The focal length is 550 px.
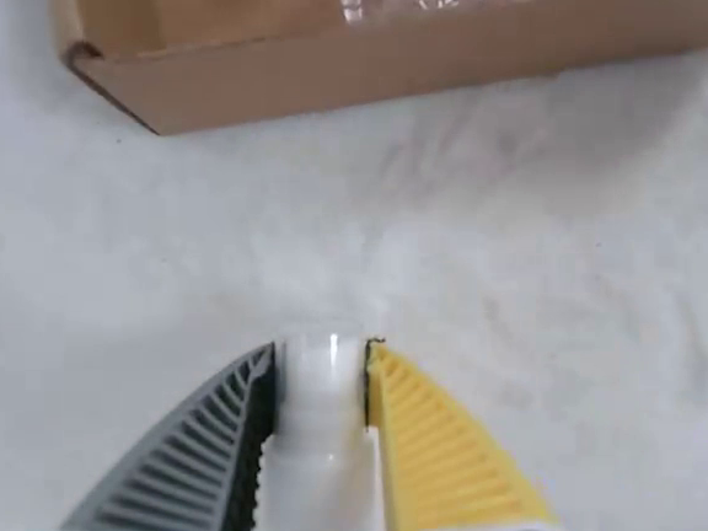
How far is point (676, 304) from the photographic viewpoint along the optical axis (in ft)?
0.587

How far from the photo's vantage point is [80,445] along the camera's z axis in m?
0.171

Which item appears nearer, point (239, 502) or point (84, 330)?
point (239, 502)

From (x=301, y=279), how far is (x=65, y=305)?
7.5 centimetres

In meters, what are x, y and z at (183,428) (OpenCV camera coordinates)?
(-0.031, 0.030, 0.101)

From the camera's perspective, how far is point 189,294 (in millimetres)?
176

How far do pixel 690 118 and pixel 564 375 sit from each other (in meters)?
0.092

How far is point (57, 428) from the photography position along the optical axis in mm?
172

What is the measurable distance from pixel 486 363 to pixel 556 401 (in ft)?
0.081

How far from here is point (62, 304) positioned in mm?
175

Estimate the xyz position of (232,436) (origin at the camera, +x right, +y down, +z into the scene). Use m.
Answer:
(-0.022, 0.031, 0.100)

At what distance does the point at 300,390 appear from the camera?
0.394 ft

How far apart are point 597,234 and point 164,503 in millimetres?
152

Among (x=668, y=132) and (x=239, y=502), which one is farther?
(x=668, y=132)

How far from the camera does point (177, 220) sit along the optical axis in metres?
0.178

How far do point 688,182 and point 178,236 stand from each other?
164 mm

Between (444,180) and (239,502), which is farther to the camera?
(444,180)

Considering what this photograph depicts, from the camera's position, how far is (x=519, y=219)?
0.181 metres

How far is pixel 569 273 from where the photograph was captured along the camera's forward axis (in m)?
0.180

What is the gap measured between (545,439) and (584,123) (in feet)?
0.333

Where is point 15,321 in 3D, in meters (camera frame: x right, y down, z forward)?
(-0.108, 0.018, 0.175)
